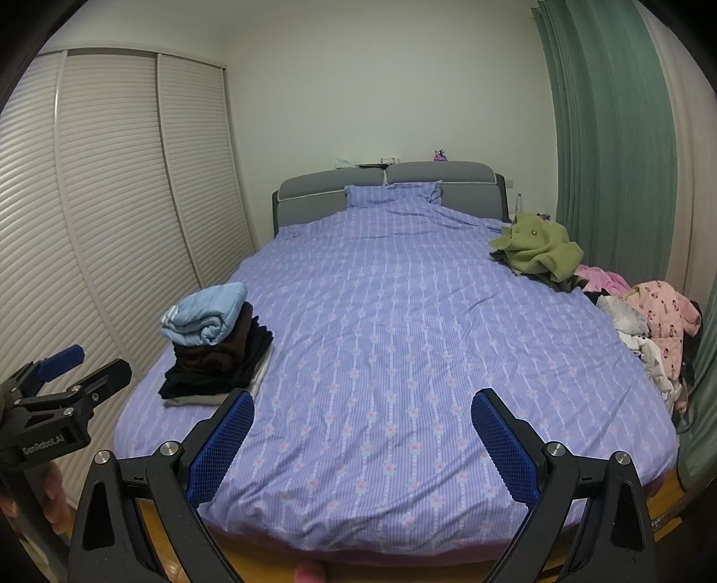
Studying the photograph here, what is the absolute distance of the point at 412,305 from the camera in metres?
0.930

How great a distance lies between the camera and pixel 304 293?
108.5 cm

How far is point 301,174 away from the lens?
222.7cm

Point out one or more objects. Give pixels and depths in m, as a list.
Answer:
- green garment (538, 249): 0.966 m
- light blue padded garment (204, 314): 0.592 m
- purple striped cover (403, 341): 0.783 m

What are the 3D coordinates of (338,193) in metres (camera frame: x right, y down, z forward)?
(-0.182, -0.882, 2.005)

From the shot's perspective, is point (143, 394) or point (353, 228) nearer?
point (143, 394)

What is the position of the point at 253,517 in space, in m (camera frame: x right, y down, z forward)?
(-0.225, 0.435, 0.421)

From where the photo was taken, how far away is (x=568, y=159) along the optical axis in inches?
58.12

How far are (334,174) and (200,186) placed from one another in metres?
1.092

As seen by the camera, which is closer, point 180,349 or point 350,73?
point 180,349

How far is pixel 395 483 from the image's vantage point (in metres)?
0.450

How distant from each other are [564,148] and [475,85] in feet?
2.940

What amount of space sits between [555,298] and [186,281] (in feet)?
7.084

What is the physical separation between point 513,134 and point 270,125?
6.989 feet

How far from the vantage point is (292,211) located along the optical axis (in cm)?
208.6

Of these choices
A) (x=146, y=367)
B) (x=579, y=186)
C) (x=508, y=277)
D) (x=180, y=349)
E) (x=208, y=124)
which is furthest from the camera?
(x=208, y=124)

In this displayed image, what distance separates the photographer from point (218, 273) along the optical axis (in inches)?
80.69

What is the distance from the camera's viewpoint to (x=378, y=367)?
711mm
